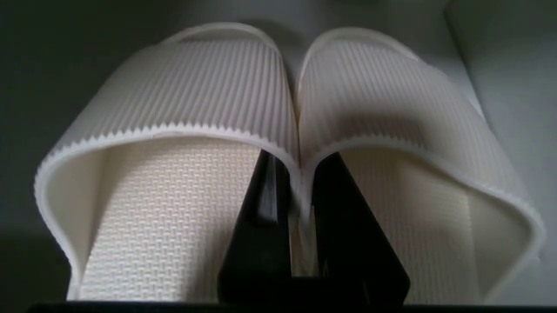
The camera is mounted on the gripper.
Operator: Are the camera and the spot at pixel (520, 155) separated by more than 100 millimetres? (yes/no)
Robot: Yes
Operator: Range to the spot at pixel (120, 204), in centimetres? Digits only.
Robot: 12
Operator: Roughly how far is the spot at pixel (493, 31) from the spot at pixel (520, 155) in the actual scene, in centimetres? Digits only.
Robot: 8
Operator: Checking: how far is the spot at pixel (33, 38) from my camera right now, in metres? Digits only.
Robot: 0.21
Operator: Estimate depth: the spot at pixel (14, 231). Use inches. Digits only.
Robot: 6
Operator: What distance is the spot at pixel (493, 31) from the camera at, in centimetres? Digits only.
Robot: 18
